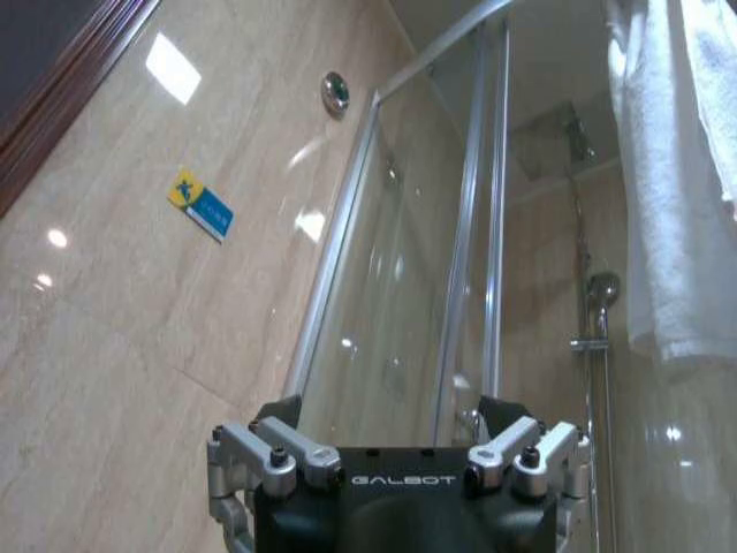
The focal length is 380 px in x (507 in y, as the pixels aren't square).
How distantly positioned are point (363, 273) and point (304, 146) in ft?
0.96

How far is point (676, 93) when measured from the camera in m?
0.55

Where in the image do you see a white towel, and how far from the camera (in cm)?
(674, 173), 51.9 cm

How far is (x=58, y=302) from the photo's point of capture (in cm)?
56.1

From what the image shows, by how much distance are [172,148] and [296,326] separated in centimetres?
37.7

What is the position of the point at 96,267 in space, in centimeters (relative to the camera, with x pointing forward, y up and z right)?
(60.4, 1.3, -44.7)

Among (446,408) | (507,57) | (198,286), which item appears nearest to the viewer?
(446,408)

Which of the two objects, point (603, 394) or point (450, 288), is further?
point (603, 394)

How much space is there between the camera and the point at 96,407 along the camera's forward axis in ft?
1.88

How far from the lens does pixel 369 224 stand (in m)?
1.04

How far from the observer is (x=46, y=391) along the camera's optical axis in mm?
535

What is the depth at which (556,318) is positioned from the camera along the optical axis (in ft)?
4.67

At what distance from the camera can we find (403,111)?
1.16 meters

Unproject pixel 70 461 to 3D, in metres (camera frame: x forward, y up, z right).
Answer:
(0.541, -0.200, -0.438)

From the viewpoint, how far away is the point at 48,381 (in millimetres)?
539

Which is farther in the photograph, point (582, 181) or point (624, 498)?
point (582, 181)

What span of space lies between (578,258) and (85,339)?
1535 mm

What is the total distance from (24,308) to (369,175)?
781 mm
